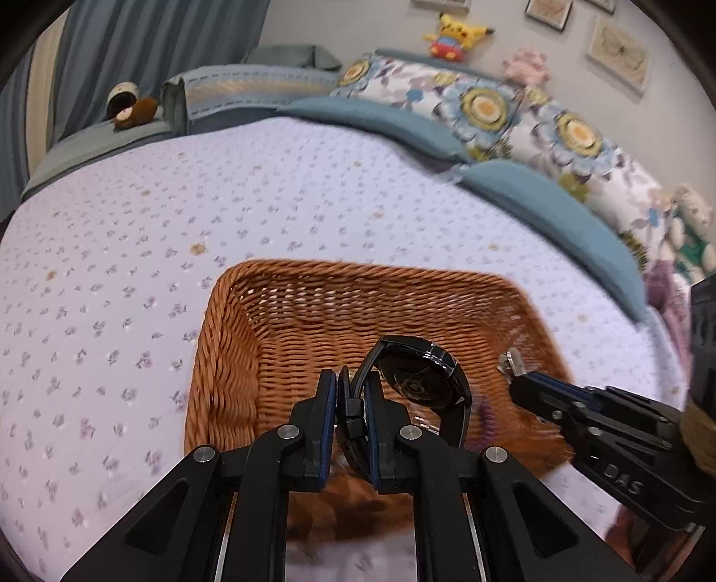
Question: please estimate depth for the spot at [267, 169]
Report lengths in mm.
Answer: 473 mm

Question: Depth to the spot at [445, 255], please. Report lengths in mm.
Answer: 413 mm

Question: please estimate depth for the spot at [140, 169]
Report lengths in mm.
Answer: 410 mm

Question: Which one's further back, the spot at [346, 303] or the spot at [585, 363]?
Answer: The spot at [585, 363]

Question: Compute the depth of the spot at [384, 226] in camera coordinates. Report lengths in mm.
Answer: 414 mm

